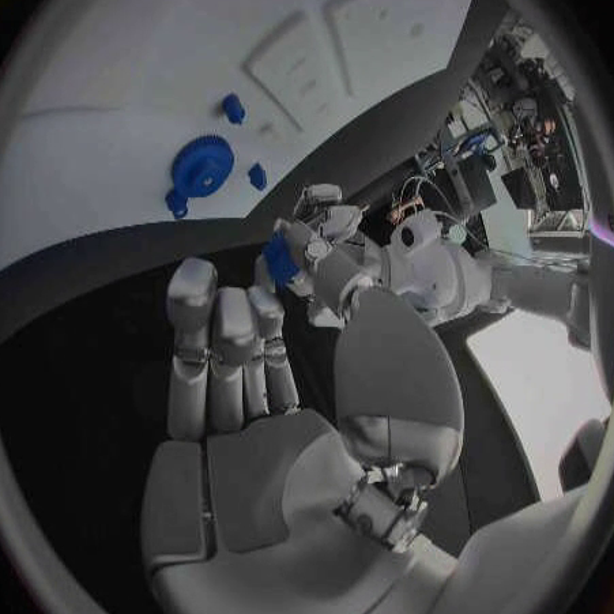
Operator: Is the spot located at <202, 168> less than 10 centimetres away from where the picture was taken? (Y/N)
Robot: N
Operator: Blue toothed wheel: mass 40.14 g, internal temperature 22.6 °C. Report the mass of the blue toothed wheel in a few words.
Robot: 40.14 g
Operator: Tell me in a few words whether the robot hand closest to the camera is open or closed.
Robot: Open
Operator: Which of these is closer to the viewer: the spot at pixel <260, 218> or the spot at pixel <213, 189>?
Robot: the spot at pixel <213, 189>
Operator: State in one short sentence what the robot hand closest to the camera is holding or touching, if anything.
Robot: The nearest hand does not appear to be holding anything.
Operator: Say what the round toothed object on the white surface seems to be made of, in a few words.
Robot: Blue plastic
